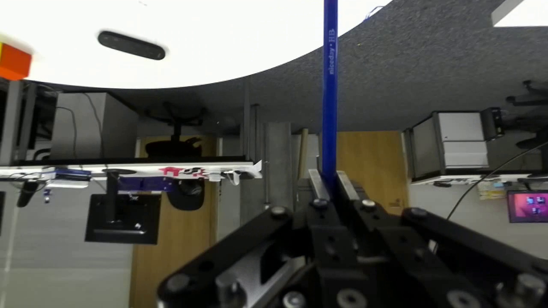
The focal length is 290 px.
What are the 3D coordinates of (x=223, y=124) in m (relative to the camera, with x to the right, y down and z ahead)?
(-0.525, -0.336, 3.355)

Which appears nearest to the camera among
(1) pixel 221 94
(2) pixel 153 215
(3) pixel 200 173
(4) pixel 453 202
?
(2) pixel 153 215

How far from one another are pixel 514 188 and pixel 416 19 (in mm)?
2750

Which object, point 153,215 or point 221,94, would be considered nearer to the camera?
point 153,215

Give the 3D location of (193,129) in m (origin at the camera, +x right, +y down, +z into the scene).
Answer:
(-0.891, -0.285, 3.444)

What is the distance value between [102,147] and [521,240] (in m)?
4.61

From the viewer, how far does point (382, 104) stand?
2.87m

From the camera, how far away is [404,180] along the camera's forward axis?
365.8 centimetres

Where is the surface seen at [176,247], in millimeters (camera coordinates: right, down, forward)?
(-1071, 1088, 3376)

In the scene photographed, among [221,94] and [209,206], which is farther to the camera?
[209,206]

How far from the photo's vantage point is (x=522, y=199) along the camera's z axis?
317.8cm

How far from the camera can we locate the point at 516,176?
2.93 metres

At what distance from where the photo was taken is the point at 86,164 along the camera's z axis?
2.04 metres

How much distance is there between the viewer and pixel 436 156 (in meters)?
3.12

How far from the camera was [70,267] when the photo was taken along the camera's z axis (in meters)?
3.42

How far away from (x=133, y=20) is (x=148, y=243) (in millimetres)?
1955

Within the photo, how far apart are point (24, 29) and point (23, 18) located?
0.134ft

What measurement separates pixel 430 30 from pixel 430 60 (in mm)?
381

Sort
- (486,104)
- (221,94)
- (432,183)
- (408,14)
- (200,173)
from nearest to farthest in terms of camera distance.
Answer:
(408,14) < (200,173) < (221,94) < (486,104) < (432,183)

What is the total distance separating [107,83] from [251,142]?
2266mm

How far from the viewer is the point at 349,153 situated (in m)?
3.72

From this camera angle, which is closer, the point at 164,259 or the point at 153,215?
the point at 153,215

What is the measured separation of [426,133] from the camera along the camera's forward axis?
3.30 metres
